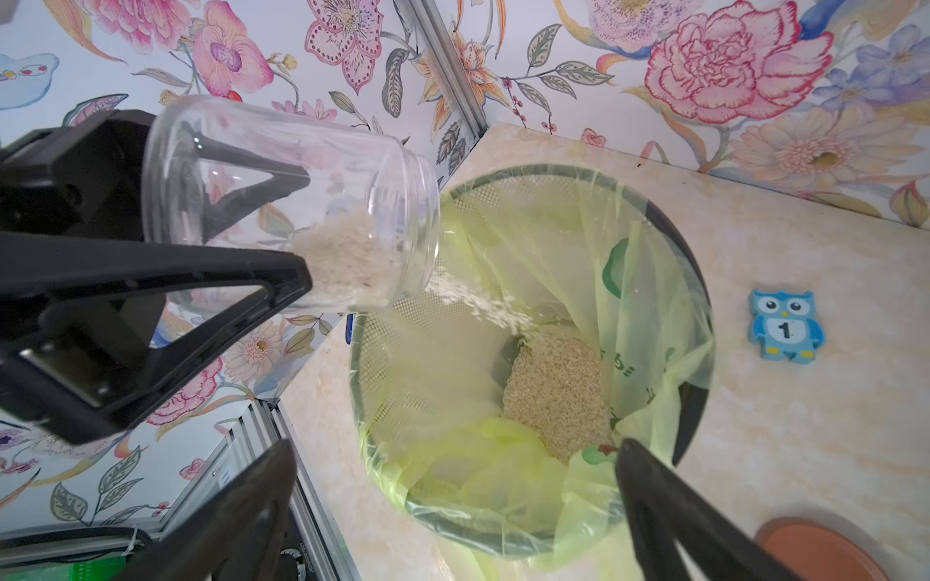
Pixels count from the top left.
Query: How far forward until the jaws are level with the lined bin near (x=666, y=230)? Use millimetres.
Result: 113 millimeters
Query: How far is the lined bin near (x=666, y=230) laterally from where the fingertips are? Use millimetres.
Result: 117 millimeters right
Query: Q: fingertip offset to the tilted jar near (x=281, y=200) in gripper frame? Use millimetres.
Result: 62 millimeters left, 59 millimeters up, 51 millimeters forward
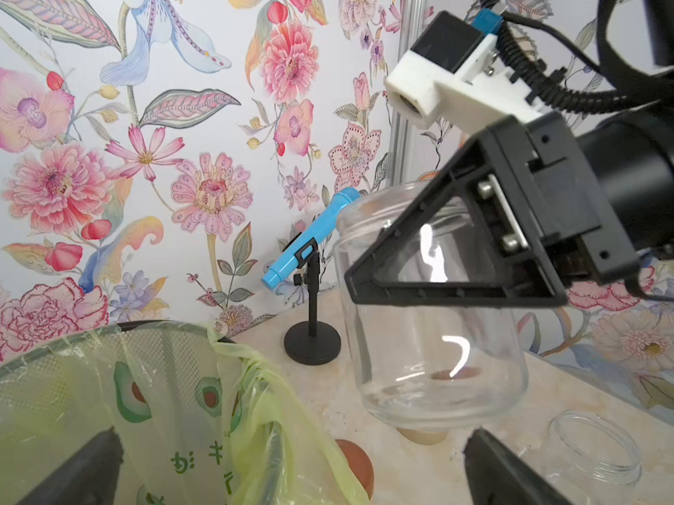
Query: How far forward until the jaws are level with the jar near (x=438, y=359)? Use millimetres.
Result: 52 millimeters
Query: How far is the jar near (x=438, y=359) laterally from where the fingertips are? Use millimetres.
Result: 62 millimeters right
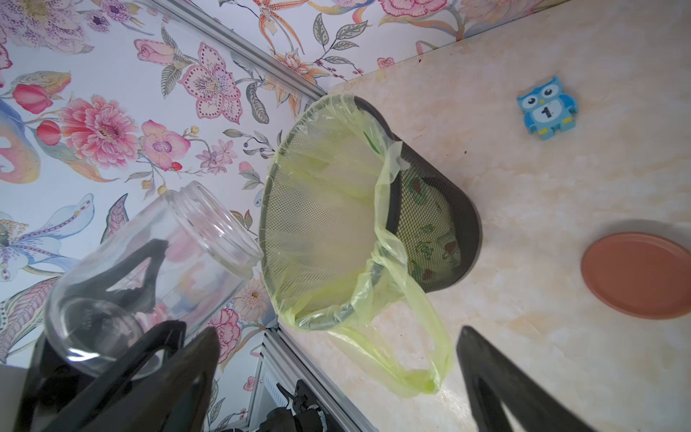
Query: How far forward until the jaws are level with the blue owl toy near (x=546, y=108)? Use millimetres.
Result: 287 millimeters
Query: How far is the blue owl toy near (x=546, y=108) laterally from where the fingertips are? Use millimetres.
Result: 280 millimeters right
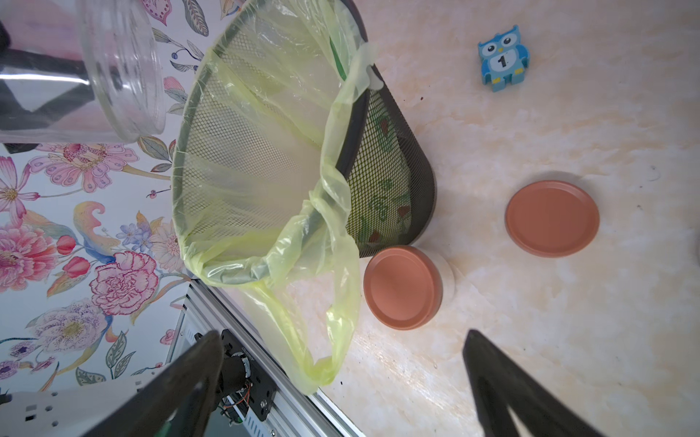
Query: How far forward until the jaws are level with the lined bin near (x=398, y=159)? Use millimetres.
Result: 164 millimeters
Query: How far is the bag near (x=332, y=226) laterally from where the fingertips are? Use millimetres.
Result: 6 millimeters left
